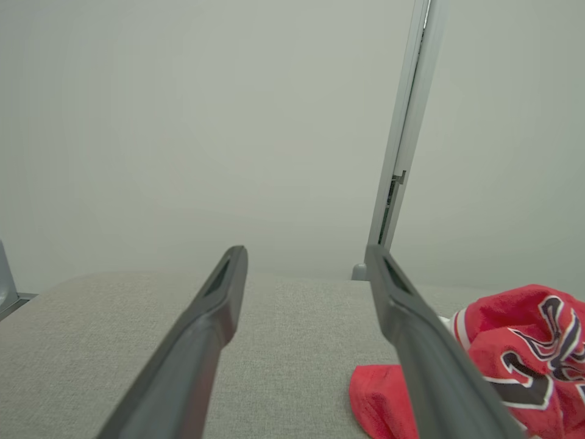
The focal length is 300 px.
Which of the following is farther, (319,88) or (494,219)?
(494,219)

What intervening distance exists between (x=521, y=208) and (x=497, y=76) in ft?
1.135

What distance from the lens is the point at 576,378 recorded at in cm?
17.9

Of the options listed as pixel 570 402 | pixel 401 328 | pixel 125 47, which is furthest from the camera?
pixel 125 47

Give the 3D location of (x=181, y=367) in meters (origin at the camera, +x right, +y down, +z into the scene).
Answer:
(-0.023, 0.031, 0.063)

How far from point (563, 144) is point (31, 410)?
1059 millimetres

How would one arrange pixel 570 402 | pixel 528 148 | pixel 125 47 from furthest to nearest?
1. pixel 528 148
2. pixel 125 47
3. pixel 570 402

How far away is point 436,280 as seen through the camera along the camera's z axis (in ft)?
2.672

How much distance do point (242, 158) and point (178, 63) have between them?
0.230 m

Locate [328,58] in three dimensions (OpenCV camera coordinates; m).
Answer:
(0.078, -0.342, 0.643)

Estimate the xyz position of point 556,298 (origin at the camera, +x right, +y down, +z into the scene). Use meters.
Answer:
(0.197, 0.059, 0.202)

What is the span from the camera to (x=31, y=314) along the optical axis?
1.153ft

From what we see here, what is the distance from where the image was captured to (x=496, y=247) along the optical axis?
785 mm

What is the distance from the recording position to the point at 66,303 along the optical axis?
372 millimetres

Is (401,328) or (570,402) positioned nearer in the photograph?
(401,328)

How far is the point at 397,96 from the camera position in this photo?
668mm

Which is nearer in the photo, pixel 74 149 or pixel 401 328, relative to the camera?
pixel 401 328

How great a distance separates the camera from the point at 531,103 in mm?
667

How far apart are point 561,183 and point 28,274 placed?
1.417 meters

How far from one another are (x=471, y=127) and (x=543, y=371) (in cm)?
65.1

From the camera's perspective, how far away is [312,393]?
0.828 feet

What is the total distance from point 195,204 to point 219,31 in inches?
14.74

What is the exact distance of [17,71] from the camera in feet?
2.088
